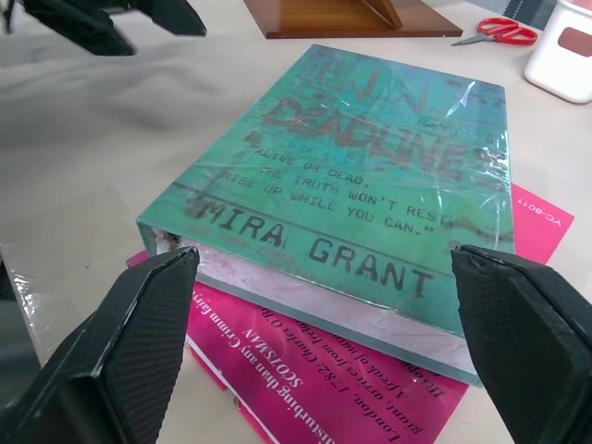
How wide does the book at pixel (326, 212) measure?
15.6 cm
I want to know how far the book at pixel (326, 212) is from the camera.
16.8 cm
